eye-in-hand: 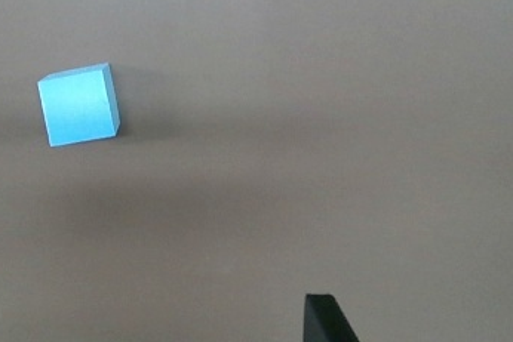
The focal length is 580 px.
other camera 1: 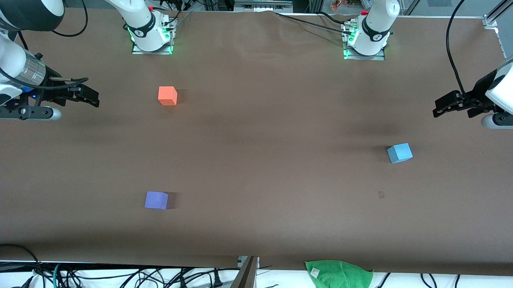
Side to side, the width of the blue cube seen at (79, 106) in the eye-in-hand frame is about 6.8 cm.
